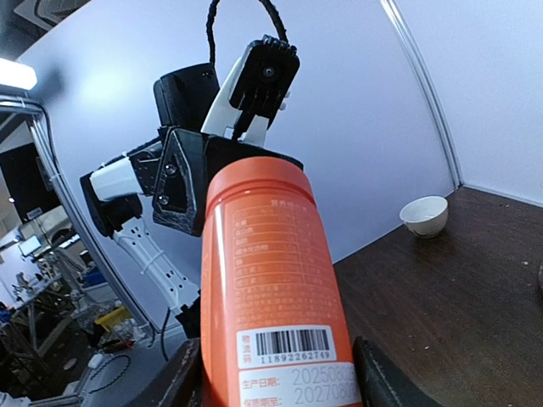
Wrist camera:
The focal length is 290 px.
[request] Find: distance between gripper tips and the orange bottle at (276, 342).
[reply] around 0.9 inches
